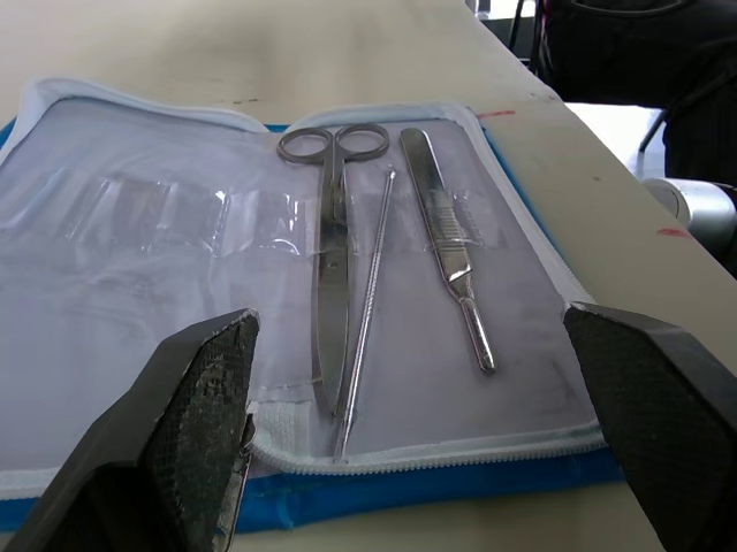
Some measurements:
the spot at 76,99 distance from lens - 17.2 centimetres
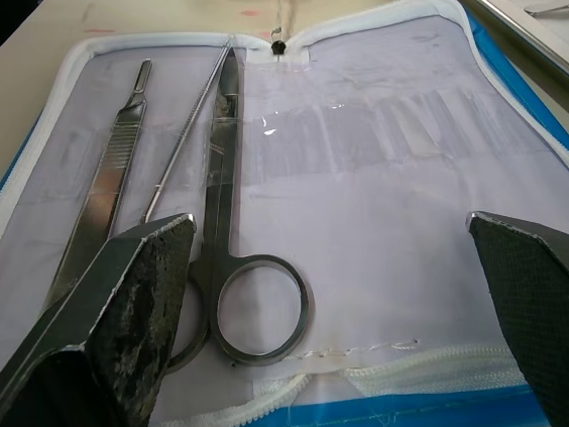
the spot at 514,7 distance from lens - 17.1 centimetres
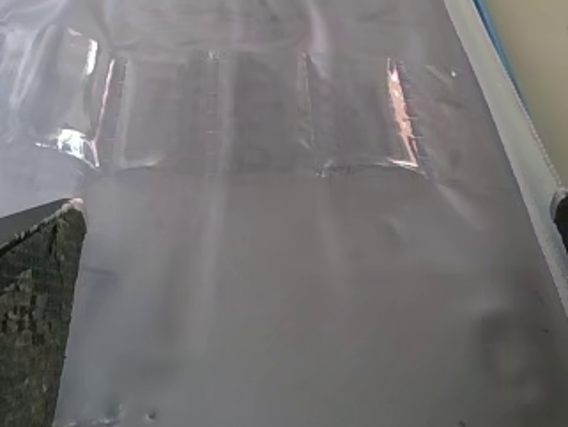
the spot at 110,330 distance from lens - 9.5 centimetres
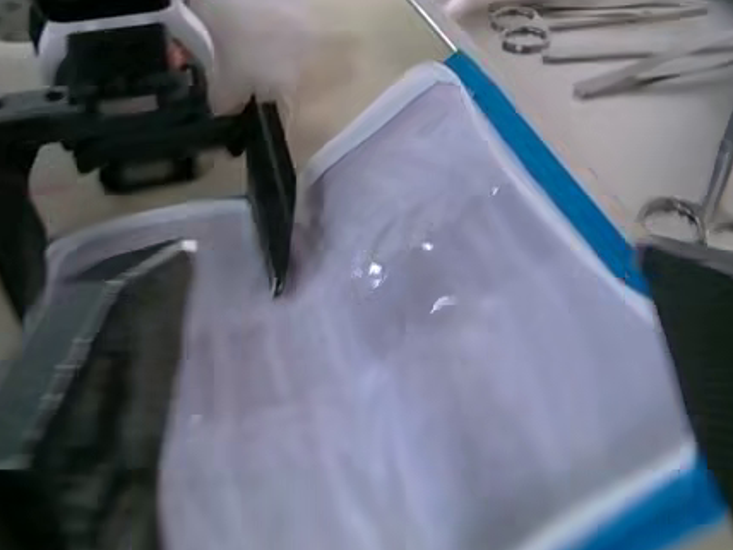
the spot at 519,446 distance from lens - 17.6 centimetres
